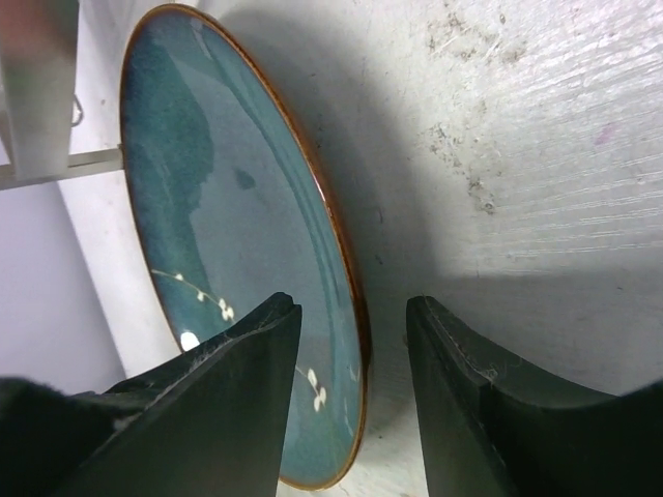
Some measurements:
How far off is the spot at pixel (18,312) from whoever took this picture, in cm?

70.7 centimeters

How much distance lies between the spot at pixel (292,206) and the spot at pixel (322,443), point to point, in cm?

10.1 centimeters

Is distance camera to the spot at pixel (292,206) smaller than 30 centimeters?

Yes

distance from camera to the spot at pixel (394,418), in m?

0.182 meters

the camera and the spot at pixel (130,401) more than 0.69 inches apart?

Yes

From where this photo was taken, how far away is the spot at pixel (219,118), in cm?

20.3 centimeters

